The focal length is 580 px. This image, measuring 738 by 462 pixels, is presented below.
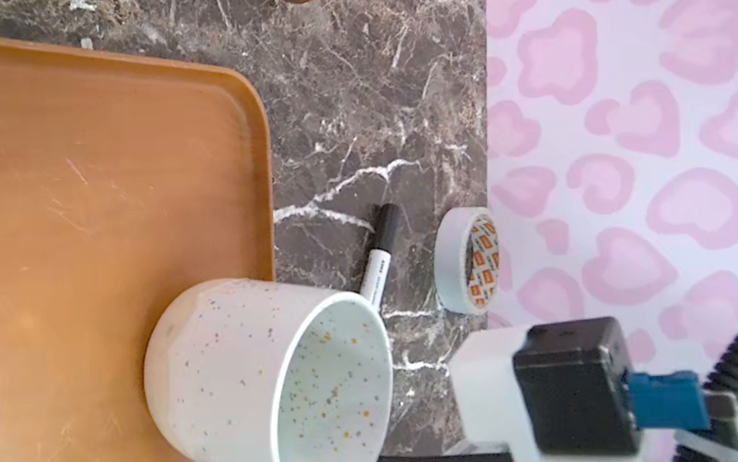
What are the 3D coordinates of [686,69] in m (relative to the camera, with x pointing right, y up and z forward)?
(0.275, 0.141, 0.651)

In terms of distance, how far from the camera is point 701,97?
25.52 inches

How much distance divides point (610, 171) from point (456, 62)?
20.3 centimetres

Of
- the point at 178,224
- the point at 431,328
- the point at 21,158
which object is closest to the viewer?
the point at 21,158

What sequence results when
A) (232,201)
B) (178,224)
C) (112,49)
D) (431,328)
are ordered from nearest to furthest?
1. (112,49)
2. (178,224)
3. (232,201)
4. (431,328)

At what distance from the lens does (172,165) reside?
28.8 cm

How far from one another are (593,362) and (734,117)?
20.88 inches

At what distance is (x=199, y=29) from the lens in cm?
30.9

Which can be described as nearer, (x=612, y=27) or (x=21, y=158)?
(x=21, y=158)

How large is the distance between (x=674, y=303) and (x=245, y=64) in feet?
1.657

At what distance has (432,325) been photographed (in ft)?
1.838

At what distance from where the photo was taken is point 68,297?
0.236 metres

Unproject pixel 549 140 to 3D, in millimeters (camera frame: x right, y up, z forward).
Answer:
(178, 91, 710)

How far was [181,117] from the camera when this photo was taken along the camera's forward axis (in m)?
0.293

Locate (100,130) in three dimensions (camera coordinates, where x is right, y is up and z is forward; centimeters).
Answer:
(-12.6, 4.5, 25.0)

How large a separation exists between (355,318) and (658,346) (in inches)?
19.32

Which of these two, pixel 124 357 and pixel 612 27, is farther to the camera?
pixel 612 27

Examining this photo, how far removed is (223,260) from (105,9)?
14.1 cm

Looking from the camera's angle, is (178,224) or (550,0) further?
(550,0)

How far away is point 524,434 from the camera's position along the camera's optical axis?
0.199 m

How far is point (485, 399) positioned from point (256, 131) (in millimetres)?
198

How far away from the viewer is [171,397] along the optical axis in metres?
0.253

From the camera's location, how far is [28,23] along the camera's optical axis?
0.220m
